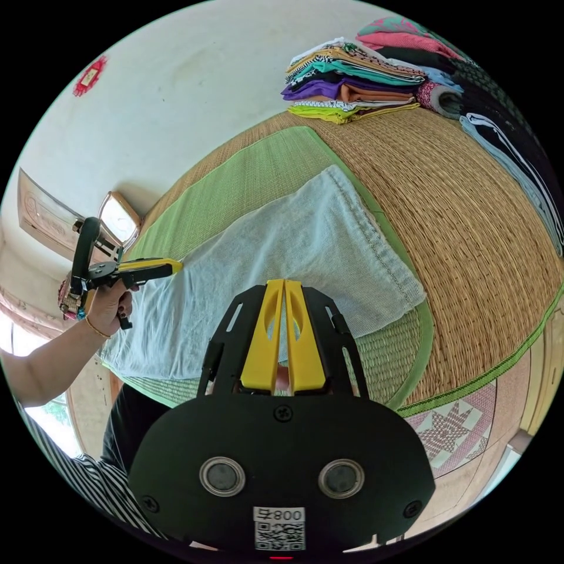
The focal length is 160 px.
Operator: Say which is nearer to the lens: the point at column 353, row 302 or the point at column 147, row 200.
[1] the point at column 353, row 302 [2] the point at column 147, row 200
Robot: [1]
Operator: Say which is nearer to the lens: the point at column 275, row 157 or the point at column 225, row 269.
[1] the point at column 225, row 269 [2] the point at column 275, row 157
Robot: [1]
Operator: Say which is nearer to the lens: the point at column 422, row 220 or the point at column 364, row 145.
[1] the point at column 364, row 145 [2] the point at column 422, row 220
Robot: [2]
Operator: Is the point at column 172, row 322 out past 20 centimetres from the camera?
[1] No [2] Yes
Robot: [2]
